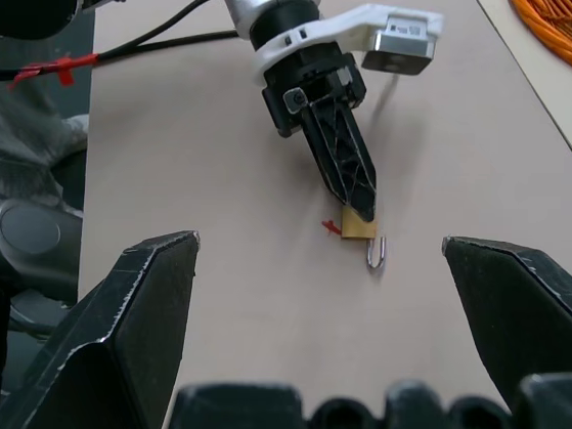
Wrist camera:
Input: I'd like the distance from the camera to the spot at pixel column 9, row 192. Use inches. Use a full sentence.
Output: Relative to the camera, the spot at pixel column 9, row 192 sits at a depth of 37.6 inches.
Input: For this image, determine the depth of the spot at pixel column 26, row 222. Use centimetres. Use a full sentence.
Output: The spot at pixel column 26, row 222 has a depth from the camera of 41.3 centimetres.
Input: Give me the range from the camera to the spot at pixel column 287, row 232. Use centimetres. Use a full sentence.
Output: Seen from the camera, the spot at pixel column 287, row 232 lies at a depth of 27.4 centimetres.
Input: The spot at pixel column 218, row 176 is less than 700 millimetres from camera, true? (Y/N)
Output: Y
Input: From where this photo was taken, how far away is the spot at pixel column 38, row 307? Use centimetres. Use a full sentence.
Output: The spot at pixel column 38, row 307 lies at roughly 43.7 centimetres from the camera.
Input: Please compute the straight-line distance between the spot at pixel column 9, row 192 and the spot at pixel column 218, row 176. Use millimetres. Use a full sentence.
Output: The vector from the spot at pixel column 9, row 192 to the spot at pixel column 218, row 176 has a length of 892 millimetres.
